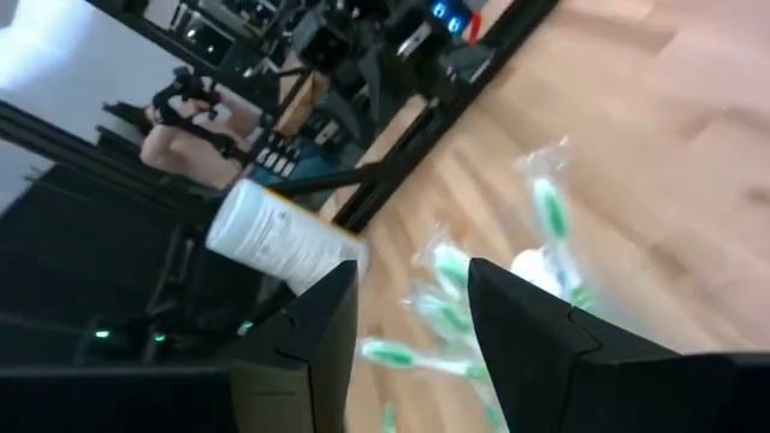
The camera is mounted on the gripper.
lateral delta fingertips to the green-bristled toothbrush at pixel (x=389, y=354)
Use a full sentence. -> The TCP must translate sideways to align with the green-bristled toothbrush at pixel (x=389, y=354), by 0.007 m left.
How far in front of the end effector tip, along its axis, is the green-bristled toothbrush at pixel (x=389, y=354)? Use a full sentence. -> Projected onto the approach axis, the distance from the fingertips to the green-bristled toothbrush at pixel (x=389, y=354) comes to 0.094 m.
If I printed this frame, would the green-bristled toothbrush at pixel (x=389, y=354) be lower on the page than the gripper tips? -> Yes.
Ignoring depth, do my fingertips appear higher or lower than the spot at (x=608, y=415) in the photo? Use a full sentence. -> The fingertips are higher in the photo.
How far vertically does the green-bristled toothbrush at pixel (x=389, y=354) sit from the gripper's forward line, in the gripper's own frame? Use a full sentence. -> Viewed through the wrist-mounted camera, the green-bristled toothbrush at pixel (x=389, y=354) is displaced vertically from the gripper's boresight by 0.106 m down.
